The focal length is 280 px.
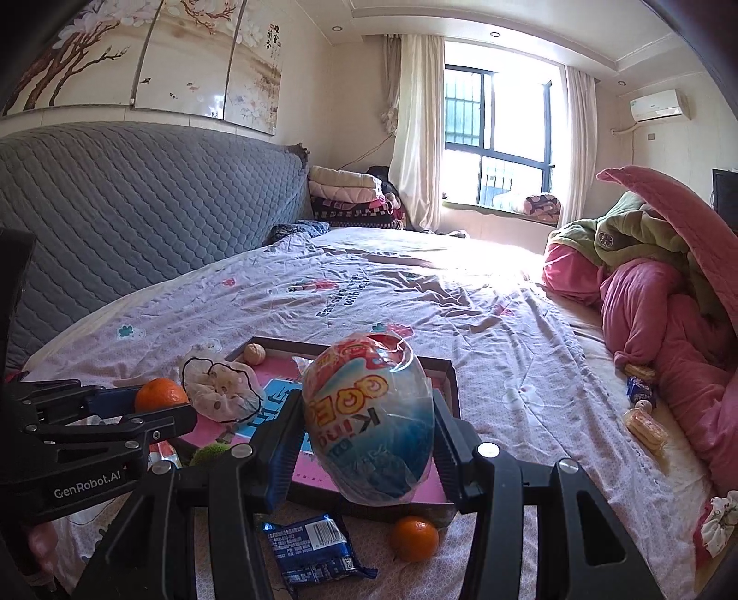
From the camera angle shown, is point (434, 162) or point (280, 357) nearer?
point (280, 357)

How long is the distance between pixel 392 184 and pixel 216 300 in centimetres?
232.8

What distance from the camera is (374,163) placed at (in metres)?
2.500

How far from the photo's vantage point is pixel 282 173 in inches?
57.39

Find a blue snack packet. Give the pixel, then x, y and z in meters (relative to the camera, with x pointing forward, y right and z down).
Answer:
[313,549], at (0.146, -0.036, 0.155)

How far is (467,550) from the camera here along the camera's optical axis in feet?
0.513

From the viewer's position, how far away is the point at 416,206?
2463 millimetres

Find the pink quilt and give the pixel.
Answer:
(668, 314)

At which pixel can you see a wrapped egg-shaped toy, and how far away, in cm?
(369,415), 8.4 cm

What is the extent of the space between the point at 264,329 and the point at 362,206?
1.618 metres

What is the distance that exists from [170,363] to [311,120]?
2550 millimetres

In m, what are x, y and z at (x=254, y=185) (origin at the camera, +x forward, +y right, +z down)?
(1.206, -0.551, -0.678)

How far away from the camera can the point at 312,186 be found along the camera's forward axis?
5.999ft

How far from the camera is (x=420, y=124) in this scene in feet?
7.157

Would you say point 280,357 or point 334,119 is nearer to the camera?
point 280,357

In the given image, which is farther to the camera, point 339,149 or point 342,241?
point 339,149

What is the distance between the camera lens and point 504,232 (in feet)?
8.431

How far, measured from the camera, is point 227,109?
108.4 centimetres

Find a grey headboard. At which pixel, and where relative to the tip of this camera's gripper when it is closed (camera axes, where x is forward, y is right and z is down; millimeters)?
(138, 207), offset (474, -701, -389)

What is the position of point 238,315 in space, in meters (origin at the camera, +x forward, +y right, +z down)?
(0.527, -0.256, -0.014)

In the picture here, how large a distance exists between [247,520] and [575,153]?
3.321 metres
